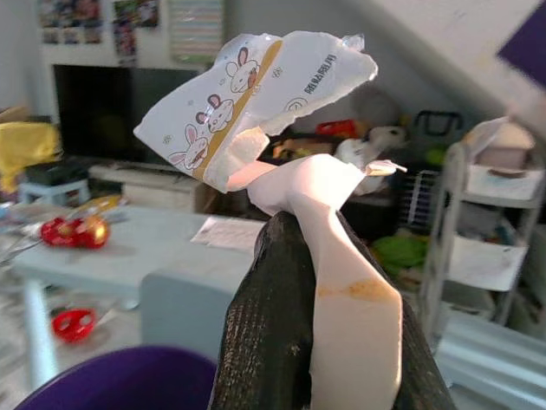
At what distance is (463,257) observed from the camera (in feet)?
3.768

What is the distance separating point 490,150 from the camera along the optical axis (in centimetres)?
111.7

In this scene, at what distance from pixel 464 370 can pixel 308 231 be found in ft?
3.494

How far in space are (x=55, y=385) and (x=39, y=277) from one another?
1.966ft

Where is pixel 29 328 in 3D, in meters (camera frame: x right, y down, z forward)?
(-0.704, 0.356, 1.021)

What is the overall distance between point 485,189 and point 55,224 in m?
1.315

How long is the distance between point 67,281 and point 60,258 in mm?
92

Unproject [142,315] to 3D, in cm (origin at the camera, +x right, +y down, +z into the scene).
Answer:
(-24.4, 20.7, 66.1)

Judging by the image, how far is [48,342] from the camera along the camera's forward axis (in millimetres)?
1060

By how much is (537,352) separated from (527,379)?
0.391 feet

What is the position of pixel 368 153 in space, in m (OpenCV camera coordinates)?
(0.386, -0.207, 1.423)

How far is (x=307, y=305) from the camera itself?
0.060 meters

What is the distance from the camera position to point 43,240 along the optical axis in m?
1.011

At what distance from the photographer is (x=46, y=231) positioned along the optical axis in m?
1.004

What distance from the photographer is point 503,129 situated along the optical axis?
3.588 ft

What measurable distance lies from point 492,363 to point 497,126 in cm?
68.6

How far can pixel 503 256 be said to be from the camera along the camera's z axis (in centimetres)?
109.7

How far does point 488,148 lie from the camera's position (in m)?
1.115
